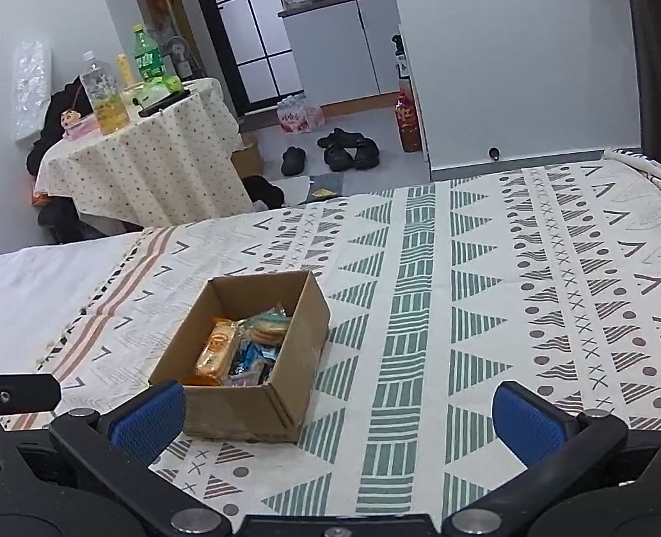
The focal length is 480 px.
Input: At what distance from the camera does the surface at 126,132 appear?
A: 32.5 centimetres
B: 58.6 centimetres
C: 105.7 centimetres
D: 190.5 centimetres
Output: C
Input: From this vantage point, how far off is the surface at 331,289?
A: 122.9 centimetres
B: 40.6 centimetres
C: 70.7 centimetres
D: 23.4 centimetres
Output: C
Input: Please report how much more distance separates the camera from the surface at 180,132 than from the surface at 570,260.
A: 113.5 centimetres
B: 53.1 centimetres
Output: B
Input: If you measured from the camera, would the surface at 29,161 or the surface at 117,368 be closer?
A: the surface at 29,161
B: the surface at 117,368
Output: B
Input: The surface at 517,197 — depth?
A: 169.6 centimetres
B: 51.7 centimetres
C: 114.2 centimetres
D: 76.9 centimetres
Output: D
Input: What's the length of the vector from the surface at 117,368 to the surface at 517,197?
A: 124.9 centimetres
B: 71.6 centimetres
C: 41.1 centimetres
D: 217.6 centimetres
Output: B
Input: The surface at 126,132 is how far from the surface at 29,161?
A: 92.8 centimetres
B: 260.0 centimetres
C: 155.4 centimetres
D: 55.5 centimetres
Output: A
